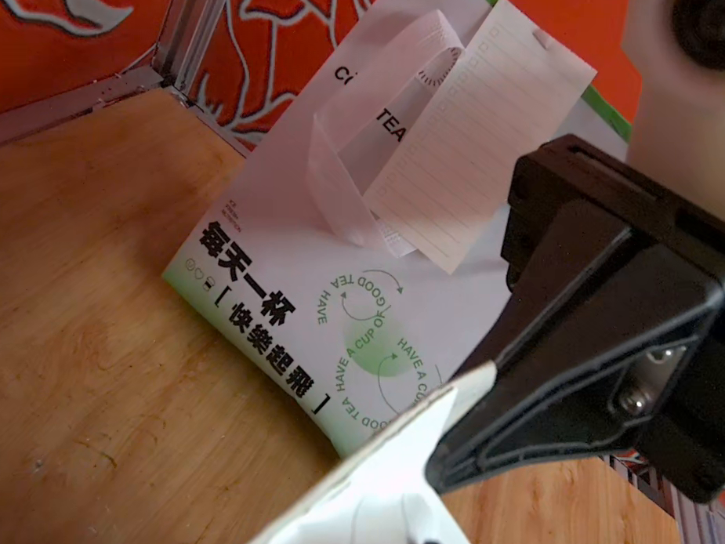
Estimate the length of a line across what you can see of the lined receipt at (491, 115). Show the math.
Physical size ≈ 13.8 cm
Edges: (406, 237), (548, 35)
Size in pixels = √((548 - 406)² + (237 - 35)²) = 247 px
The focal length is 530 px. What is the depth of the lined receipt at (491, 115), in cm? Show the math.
Distance from the camera = focal length · physical size / size in pixels = 530 · 13.8 / 247 = 29.6 cm
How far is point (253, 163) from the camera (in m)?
0.337
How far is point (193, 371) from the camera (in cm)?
36.3
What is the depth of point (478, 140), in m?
0.313
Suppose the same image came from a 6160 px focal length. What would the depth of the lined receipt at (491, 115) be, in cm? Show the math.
Distance from the camera = focal length · physical size / size in pixels = 6160 · 13.8 / 247 = 344.2 cm
